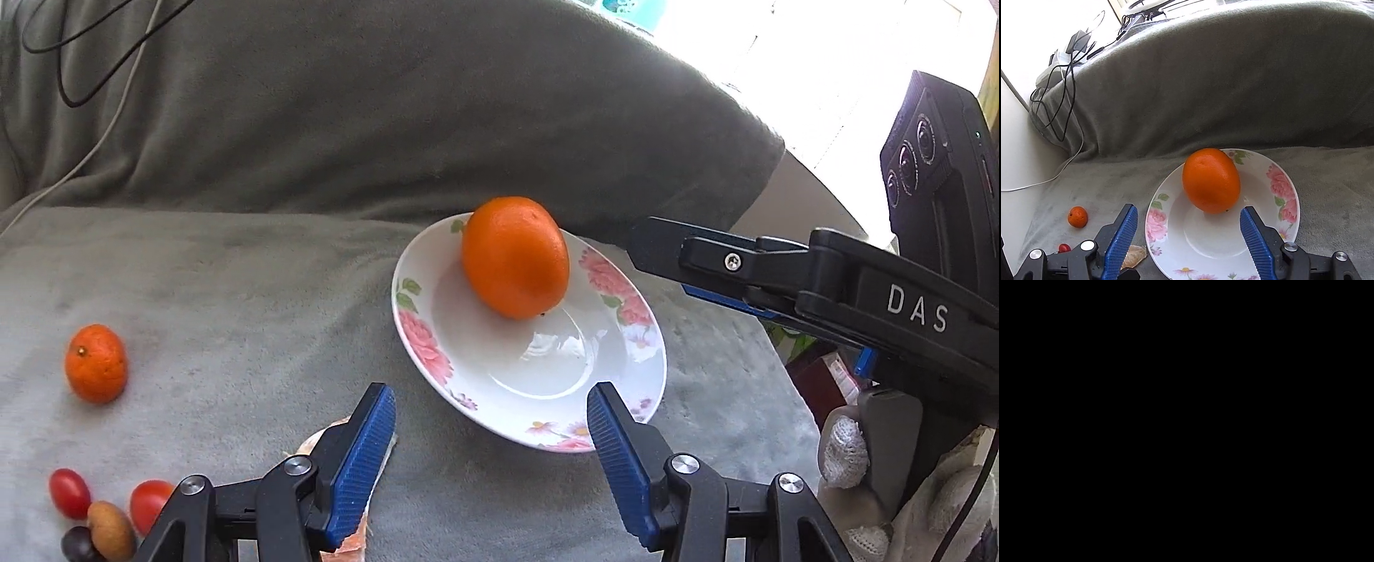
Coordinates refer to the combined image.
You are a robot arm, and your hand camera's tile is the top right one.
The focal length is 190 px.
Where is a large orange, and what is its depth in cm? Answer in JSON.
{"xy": [1211, 180], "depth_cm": 19.6}
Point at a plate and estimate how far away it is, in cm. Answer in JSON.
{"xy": [1285, 211], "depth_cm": 17.7}
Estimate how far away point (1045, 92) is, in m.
0.336
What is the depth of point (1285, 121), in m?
0.238
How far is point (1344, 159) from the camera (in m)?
0.197
